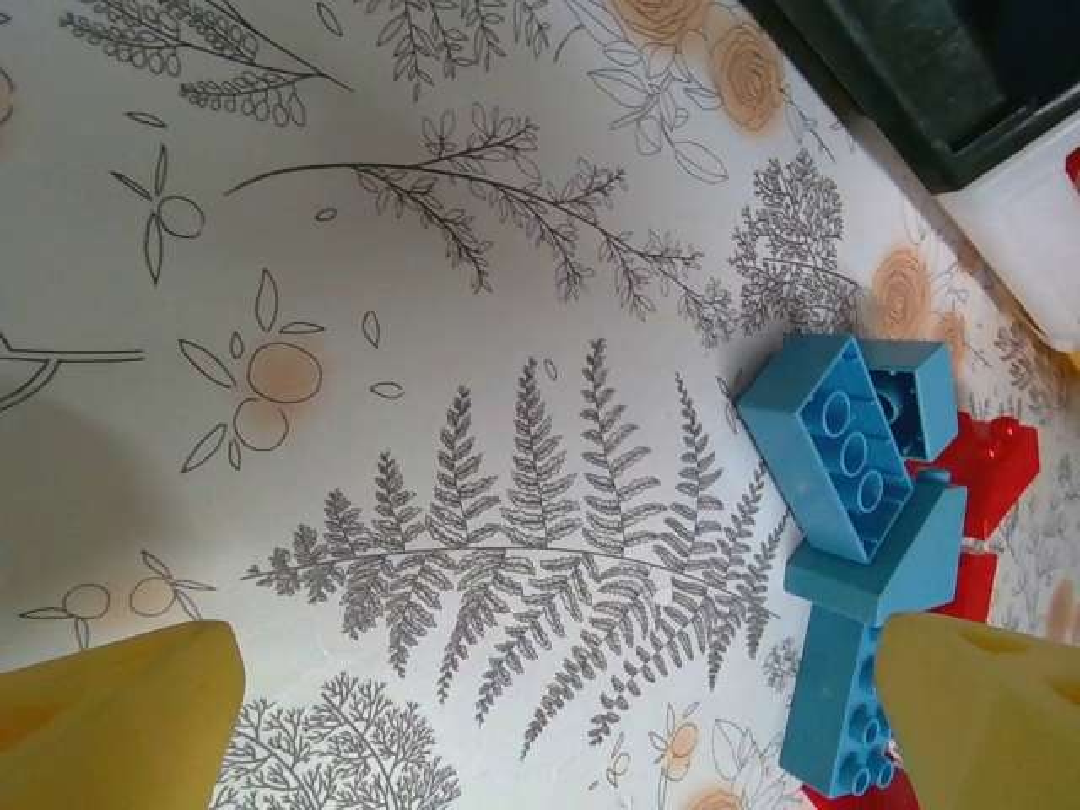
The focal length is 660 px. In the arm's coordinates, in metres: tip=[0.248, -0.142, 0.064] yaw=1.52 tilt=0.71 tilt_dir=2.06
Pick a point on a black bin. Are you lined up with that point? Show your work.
Black bin: pixel (945, 68)
Going straight down, the gripper lands at: (406, 552)
Gap right in the image ≈ 0.127 m
Gap up in the image ≈ 0.108 m
Image right, in the arm's axes = (cos(yaw), sin(yaw)) = (cos(1.52), sin(1.52)) = (0.051, 0.999)
Image up, in the arm's axes = (-sin(yaw), cos(yaw)) = (-0.999, 0.051)
Move = gap right × image right + gap up × image up = 0.127 × (0.051, 0.999) + 0.108 × (-0.999, 0.051) = (-0.101, 0.132) m
Target = tip + move = (0.248, -0.142) + (-0.101, 0.132) = (0.147, -0.010) m
Distance to move = √((-0.101)² + 0.132²) = 0.166 m
Lined up (within 0.02 m)? 0.166 ≥ 0.02, so no
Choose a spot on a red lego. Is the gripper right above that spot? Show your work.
Red lego: pixel (989, 473)
Going straight down, the gripper lands at: (406, 552)
Gap right in the image ≈ 0.201 m
Gap up in the image ≈ -0.006 m, ignoring height (the point only appears above the landing spot because of the viewpoint)
Image right, in the arm's axes = (cos(yaw), sin(yaw)) = (cos(1.52), sin(1.52)) = (0.051, 0.999)
Image up, in the arm's axes = (-sin(yaw), cos(yaw)) = (-0.999, 0.051)
Move = gap right × image right + gap up × image up = 0.201 × (0.051, 0.999) + (-0.006) × (-0.999, 0.051) = (0.016, 0.200) m
Target = tip + move = (0.248, -0.142) + (0.016, 0.200) = (0.264, 0.058) m
Distance to move = √(0.016² + 0.200²) = 0.201 m
Lined up (within 0.02 m)? 0.201 ≥ 0.02, so no
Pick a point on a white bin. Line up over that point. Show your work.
White bin: pixel (1030, 220)
Going straight down, the gripper lands at: (406, 552)
Gap right in the image ≈ 0.186 m
Gap up in the image ≈ 0.077 m
Image right, in the arm's axes = (cos(yaw), sin(yaw)) = (cos(1.52), sin(1.52)) = (0.051, 0.999)
Image up, in the arm's axes = (-sin(yaw), cos(yaw)) = (-0.999, 0.051)
Move = gap right × image right + gap up × image up = 0.186 × (0.051, 0.999) + 0.077 × (-0.999, 0.051) = (-0.067, 0.190) m
Target = tip + move = (0.248, -0.142) + (-0.067, 0.190) = (0.181, 0.048) m
Distance to move = √((-0.067)² + 0.190²) = 0.201 m
Lined up already (within 0.02 m)? 0.201 ≥ 0.02, so no
